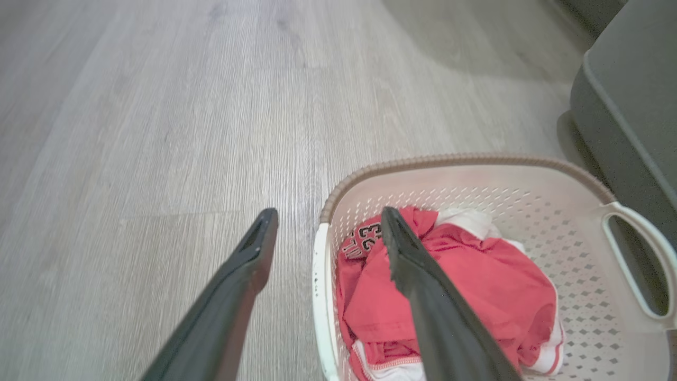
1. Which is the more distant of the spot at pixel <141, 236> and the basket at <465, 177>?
The spot at pixel <141, 236>
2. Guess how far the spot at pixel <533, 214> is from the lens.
~0.305 m
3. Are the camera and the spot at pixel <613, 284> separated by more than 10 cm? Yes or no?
Yes
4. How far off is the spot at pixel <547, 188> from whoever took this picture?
~0.283 m
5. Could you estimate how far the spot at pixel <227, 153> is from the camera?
~0.437 m
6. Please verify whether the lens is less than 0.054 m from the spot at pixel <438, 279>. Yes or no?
No
